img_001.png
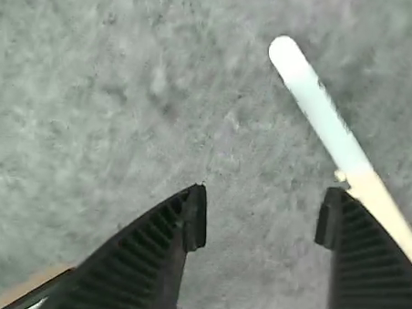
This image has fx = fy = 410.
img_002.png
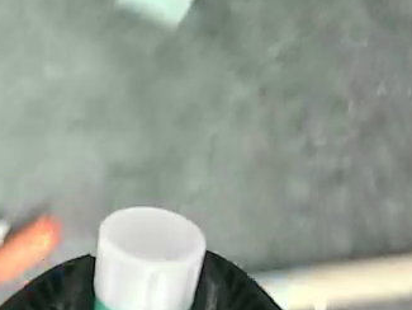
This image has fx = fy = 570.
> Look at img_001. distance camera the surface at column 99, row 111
The image puts the surface at column 99, row 111 at a depth of 17.6 cm.
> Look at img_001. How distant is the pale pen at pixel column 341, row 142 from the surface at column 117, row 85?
Going straight from the surface at column 117, row 85 to the pale pen at pixel column 341, row 142 covers 9.7 cm.
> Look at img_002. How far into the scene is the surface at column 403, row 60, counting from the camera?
From the look of it, the surface at column 403, row 60 is 16.4 cm from the camera.
